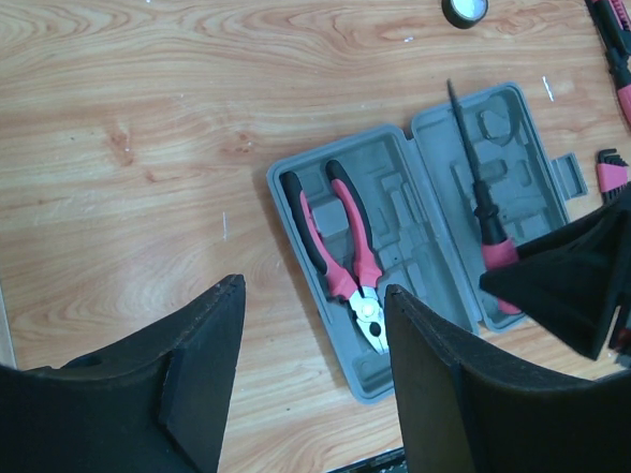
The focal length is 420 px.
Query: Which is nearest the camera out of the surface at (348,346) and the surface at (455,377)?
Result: The surface at (455,377) is closer.
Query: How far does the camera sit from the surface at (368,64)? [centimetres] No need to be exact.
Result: The camera is 37 centimeters from the surface at (368,64).
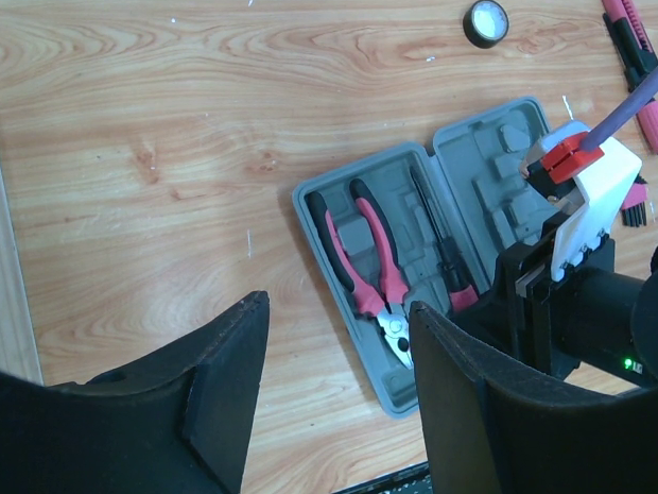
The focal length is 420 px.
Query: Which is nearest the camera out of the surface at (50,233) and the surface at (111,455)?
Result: The surface at (111,455) is closer.
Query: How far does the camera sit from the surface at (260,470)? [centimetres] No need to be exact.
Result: The camera is 32 centimeters from the surface at (260,470).
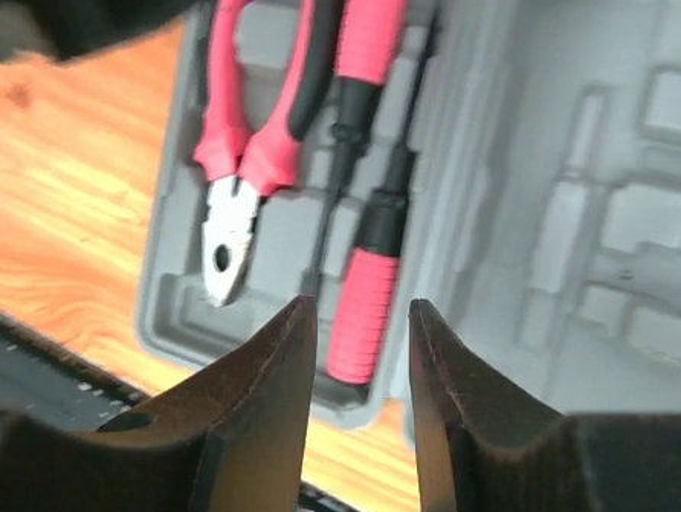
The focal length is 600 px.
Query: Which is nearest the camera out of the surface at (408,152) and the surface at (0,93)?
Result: The surface at (408,152) is closer.
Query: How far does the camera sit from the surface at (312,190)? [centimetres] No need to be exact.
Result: The camera is 25 centimeters from the surface at (312,190).
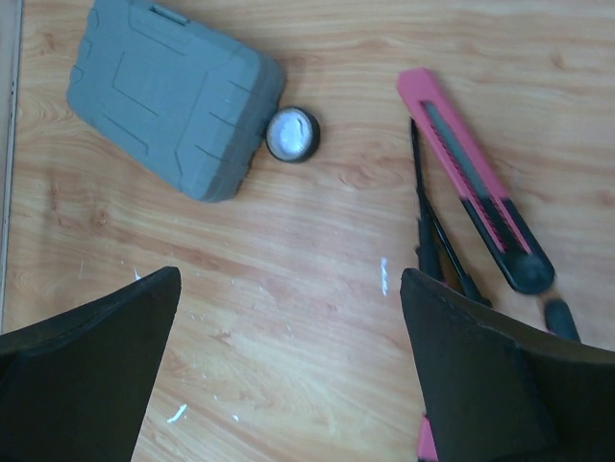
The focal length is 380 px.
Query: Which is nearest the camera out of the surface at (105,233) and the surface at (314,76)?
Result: The surface at (314,76) is closer.
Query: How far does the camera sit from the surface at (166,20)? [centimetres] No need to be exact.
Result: The camera is 29 centimeters from the surface at (166,20).
